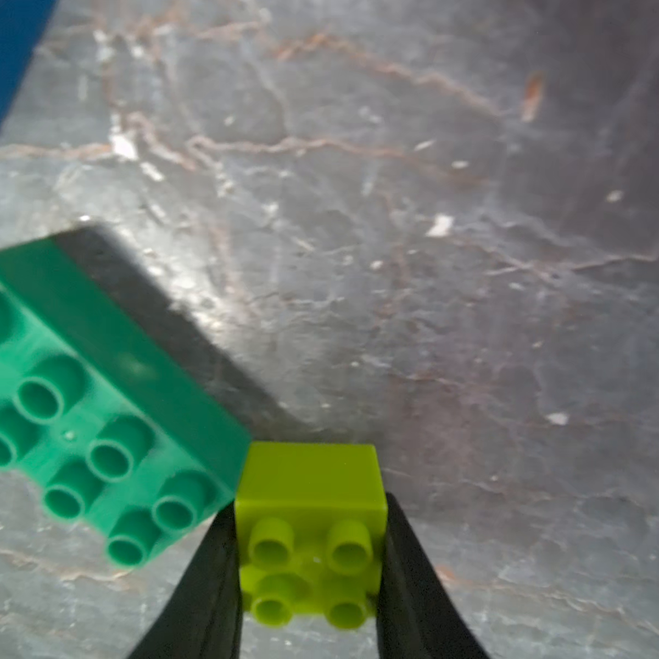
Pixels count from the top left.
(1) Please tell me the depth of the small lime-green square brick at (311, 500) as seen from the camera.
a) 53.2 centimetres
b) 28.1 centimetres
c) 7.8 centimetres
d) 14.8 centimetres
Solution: c) 7.8 centimetres
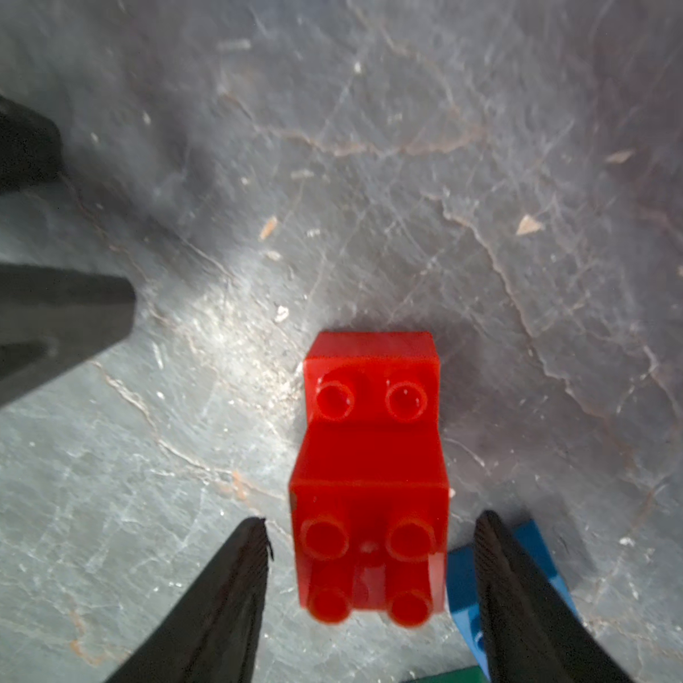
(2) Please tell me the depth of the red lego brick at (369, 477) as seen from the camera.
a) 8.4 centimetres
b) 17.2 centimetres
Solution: a) 8.4 centimetres
